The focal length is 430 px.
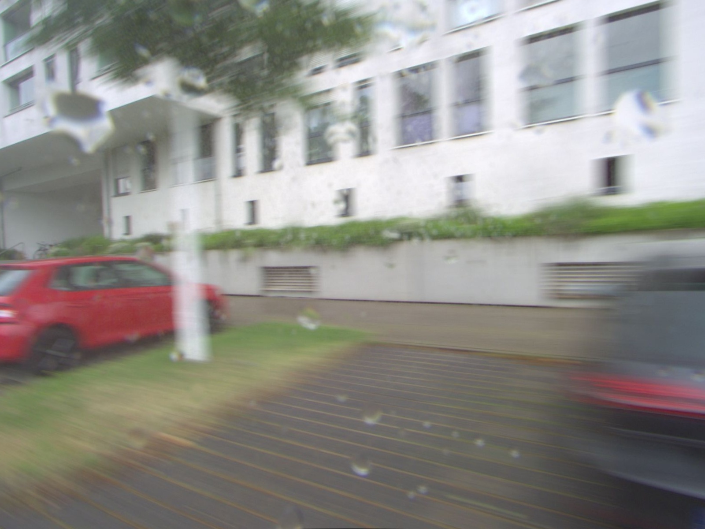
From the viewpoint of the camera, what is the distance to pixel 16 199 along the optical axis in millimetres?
28107

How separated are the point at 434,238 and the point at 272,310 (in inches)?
159

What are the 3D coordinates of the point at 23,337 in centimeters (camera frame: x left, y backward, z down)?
(399, -519, 85)

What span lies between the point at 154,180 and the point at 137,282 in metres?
15.5

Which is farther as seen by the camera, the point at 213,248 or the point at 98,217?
the point at 98,217

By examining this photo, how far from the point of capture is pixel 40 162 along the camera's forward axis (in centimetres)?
2413

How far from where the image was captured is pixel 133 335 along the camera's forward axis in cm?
645

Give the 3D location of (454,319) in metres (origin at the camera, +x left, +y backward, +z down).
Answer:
(-1.88, -7.98, 0.97)

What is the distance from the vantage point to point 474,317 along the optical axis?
8.04 meters

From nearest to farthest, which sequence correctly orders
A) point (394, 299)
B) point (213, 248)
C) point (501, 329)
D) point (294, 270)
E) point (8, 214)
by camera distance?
point (501, 329), point (394, 299), point (294, 270), point (213, 248), point (8, 214)

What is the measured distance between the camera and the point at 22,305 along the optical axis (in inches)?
205

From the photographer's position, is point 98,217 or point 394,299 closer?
point 394,299

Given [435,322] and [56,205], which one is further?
[56,205]

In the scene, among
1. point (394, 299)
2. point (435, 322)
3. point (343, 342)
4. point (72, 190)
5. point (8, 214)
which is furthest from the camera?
point (72, 190)

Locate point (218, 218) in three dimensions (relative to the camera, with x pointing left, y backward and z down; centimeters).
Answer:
(545, -1766, -181)

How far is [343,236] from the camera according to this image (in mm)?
11097

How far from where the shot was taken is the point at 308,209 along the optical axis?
1534 cm

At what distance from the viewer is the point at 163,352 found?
574 centimetres

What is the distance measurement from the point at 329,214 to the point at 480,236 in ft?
22.0

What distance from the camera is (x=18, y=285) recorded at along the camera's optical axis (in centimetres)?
528

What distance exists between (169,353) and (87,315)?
134 cm

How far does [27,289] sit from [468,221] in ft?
28.5

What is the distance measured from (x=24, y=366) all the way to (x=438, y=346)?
230 inches
